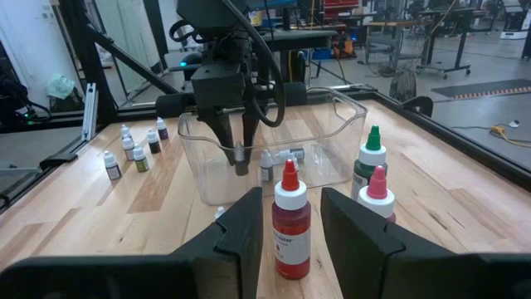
If the green bottle at (373, 150) were moved to the other side of the red-capped bottle at (292, 207), which way would it travel in the picture, right or left?
left
If you index the photo as a matrix with rows counted from the top, does the green bottle at (373, 150) sit in a later row than the red-capped bottle at (292, 207)?
no
Which direction, as seen by the camera, would carry the green bottle at (373, 150) toward the red-capped bottle at (292, 207) rather than away from it: right or left?
left
